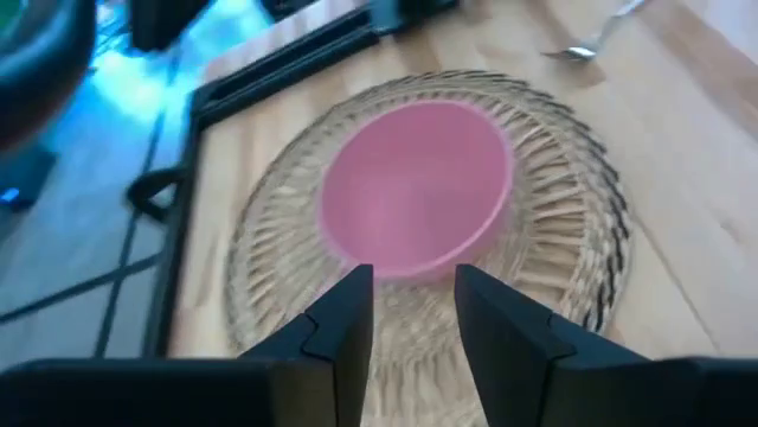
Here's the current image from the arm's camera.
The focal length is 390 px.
how far is the bowl at pixel (413,184) away from the gripper tips
(A) 247 millimeters
(B) 158 millimeters
(C) 384 millimeters
(A) 247 millimeters
